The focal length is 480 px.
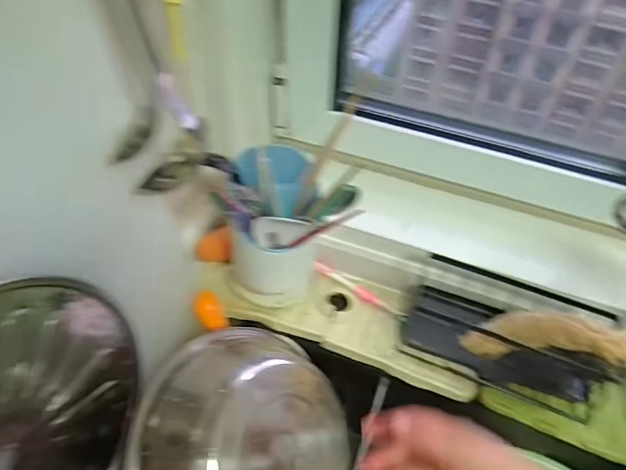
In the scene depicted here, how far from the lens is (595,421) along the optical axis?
21.64 inches

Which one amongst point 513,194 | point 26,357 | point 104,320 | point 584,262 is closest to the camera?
point 26,357

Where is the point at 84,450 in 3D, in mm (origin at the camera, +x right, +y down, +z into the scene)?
(-212, 199, 453)

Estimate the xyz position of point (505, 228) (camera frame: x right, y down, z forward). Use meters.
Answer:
(0.302, -0.011, 0.752)

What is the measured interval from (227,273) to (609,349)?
45.8 cm

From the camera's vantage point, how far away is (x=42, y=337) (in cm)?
39.1

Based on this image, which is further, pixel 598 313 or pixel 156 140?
pixel 598 313

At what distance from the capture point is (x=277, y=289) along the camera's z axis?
0.64 m

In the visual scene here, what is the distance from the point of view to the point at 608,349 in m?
0.48

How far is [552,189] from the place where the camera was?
820mm

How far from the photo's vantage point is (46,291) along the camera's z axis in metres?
0.38

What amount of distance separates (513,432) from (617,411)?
14.1 cm

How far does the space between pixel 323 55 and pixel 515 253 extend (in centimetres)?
41.7

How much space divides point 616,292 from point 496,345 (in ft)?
0.80

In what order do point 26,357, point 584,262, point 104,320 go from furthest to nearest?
point 584,262, point 104,320, point 26,357

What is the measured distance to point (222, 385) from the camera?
1.577 feet

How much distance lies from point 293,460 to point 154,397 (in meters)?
0.15

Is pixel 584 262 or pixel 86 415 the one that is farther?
pixel 584 262

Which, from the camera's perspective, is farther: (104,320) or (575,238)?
(575,238)

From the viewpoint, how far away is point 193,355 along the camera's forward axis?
0.54 metres

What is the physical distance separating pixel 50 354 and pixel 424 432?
31.2cm

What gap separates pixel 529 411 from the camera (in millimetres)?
566

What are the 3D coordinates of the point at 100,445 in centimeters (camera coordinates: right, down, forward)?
(-20.6, 20.4, 47.4)
